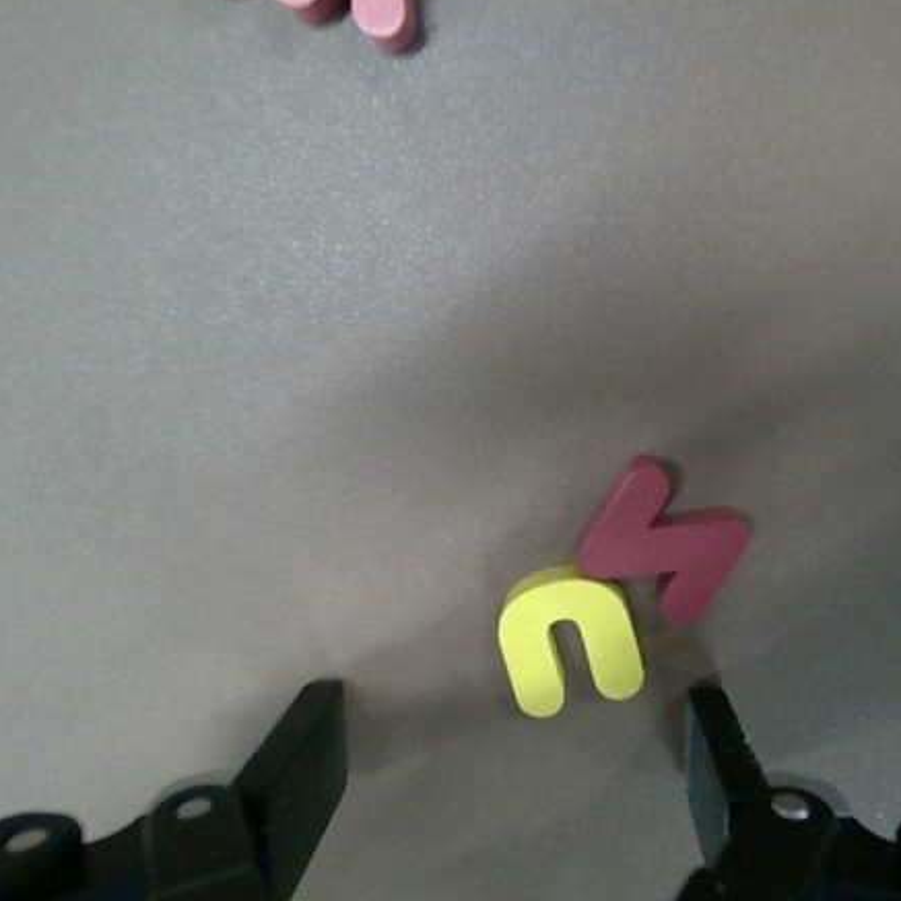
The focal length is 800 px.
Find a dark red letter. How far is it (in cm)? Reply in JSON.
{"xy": [666, 547], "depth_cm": 13.5}
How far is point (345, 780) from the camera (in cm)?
15.5
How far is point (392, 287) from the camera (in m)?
0.135
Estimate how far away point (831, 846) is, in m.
0.105
